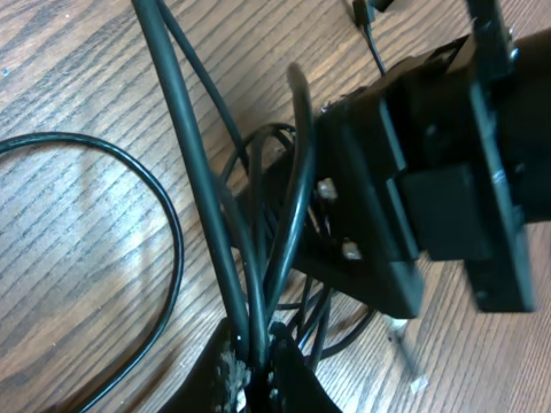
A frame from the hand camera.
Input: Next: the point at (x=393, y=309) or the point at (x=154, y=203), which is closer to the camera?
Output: point at (x=393, y=309)
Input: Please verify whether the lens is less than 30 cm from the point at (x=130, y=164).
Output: Yep
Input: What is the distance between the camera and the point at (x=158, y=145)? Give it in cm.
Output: 20.3
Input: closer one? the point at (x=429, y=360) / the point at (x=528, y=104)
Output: point at (x=528, y=104)
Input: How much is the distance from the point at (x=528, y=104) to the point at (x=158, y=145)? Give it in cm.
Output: 16.6
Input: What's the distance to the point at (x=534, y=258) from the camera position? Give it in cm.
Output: 33.5
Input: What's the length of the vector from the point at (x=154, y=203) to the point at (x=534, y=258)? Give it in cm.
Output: 32.7
